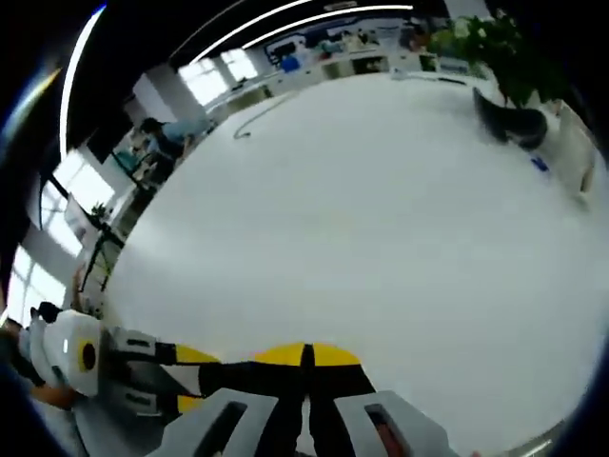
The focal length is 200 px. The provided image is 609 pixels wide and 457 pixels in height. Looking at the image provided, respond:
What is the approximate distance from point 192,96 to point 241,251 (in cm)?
402.9

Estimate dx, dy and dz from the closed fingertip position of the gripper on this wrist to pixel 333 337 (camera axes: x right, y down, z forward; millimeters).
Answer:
(12, 23, 32)

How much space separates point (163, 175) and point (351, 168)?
2.310 metres

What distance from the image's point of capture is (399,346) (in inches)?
5.30

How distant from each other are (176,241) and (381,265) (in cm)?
38.4

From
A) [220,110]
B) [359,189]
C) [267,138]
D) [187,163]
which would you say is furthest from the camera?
[220,110]

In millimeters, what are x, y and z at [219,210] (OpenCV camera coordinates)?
(-160, -65, 345)

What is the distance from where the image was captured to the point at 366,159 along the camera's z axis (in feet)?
0.893

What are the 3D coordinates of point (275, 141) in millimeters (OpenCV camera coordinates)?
(-73, -249, 431)

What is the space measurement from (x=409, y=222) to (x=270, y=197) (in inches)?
8.02

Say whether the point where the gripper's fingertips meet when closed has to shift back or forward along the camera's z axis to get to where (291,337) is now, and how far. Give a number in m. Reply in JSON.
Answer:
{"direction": "forward", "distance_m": 0.045}

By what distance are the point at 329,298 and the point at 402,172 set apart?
187mm

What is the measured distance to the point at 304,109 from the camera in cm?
51.5

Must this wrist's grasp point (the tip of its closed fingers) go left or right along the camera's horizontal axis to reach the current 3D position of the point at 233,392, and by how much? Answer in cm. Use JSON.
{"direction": "left", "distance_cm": 3.5}

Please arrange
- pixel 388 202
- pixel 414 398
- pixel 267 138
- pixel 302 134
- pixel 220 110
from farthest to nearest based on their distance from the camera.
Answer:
pixel 220 110 > pixel 267 138 > pixel 302 134 > pixel 388 202 > pixel 414 398

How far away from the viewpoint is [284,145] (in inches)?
15.72

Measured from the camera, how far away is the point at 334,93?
0.544m

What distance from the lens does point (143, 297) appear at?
1.006ft

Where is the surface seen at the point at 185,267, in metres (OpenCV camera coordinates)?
(-0.203, 0.036, 0.294)

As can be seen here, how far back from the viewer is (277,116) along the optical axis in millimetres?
570

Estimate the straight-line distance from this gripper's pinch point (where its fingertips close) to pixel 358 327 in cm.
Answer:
4.5

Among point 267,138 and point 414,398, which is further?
point 267,138

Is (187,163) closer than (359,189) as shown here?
No

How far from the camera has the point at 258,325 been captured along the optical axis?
19.1 centimetres

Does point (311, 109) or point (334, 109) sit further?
point (311, 109)

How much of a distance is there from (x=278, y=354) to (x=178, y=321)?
0.236 meters

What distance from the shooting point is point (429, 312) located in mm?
138
